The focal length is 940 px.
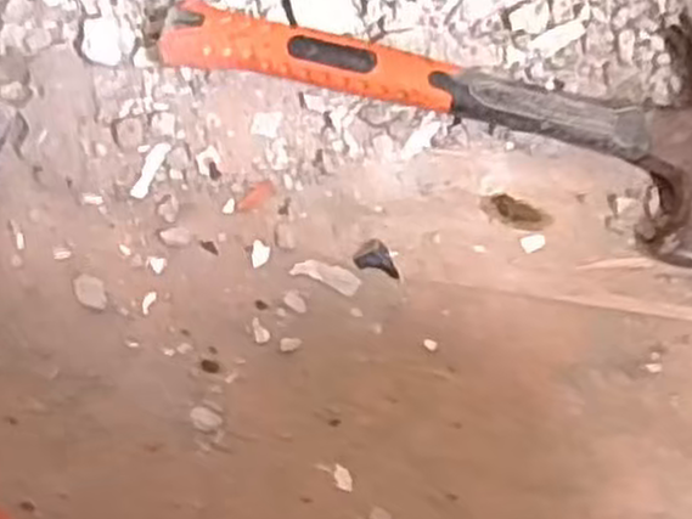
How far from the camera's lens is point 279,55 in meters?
0.518

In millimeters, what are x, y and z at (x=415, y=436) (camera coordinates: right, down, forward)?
(37, 97, 516)

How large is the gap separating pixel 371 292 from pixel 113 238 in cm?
15.1

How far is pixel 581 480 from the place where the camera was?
512 millimetres

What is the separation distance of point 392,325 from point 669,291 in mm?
150

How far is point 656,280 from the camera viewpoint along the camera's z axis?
528mm

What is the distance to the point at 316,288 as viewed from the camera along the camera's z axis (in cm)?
52.8

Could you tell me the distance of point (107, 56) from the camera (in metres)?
0.539

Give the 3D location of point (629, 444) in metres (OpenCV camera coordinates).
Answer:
(0.151, 0.099, 0.515)

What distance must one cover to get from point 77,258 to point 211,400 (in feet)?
0.374

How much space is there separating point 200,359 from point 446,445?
0.472 feet

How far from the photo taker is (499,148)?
542mm

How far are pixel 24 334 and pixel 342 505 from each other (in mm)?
203

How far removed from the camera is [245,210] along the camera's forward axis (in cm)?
53.7

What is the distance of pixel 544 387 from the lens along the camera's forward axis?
1.709ft

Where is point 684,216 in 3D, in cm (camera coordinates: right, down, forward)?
(17.6, -2.2, 51.5)

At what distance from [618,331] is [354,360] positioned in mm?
143

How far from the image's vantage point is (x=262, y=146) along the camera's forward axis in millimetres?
544
